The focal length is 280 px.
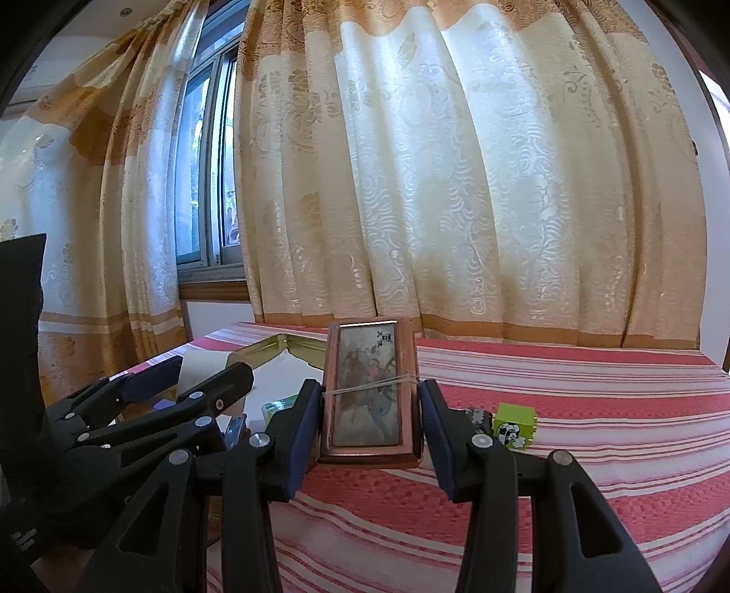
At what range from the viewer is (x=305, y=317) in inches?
24.56

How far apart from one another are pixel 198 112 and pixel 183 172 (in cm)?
28.2

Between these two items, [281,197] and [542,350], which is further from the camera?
[281,197]

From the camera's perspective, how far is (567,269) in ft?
1.271

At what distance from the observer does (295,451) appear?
0.253 ft

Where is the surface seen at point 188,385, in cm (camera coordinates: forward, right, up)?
(14.4, -11.2, -4.4)

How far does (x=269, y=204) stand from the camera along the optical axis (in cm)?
55.6

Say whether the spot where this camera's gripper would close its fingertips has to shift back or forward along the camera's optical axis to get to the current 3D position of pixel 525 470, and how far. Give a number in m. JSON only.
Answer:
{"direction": "back", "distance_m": 0.065}

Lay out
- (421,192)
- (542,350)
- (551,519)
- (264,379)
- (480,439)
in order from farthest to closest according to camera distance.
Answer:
1. (421,192)
2. (542,350)
3. (264,379)
4. (480,439)
5. (551,519)

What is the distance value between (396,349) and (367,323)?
21 millimetres

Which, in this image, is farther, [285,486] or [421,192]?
[421,192]

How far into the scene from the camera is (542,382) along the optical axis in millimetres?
325

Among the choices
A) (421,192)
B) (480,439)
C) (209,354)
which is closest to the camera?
(480,439)

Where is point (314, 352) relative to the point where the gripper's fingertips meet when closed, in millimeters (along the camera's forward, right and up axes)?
(273, -81, -19)

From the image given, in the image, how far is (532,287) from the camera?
430mm

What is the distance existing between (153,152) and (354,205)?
0.812 metres

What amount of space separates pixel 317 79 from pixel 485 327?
601 mm

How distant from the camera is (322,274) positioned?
58.2cm

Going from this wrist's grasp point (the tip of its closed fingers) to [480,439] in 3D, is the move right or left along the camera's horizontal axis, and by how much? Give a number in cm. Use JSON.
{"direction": "right", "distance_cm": 3.3}

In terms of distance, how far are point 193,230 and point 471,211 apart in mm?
1011

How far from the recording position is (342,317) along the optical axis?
23.06 inches

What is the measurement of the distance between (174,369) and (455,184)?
1.499 ft

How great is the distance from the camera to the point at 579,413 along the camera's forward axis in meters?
0.242

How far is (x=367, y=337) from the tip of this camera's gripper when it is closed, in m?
0.026

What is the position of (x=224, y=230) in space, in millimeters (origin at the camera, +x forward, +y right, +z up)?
(898, -527, 307)

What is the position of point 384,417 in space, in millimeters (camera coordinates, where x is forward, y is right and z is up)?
(105, 6, -41)

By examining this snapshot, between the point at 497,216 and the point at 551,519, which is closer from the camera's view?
the point at 551,519
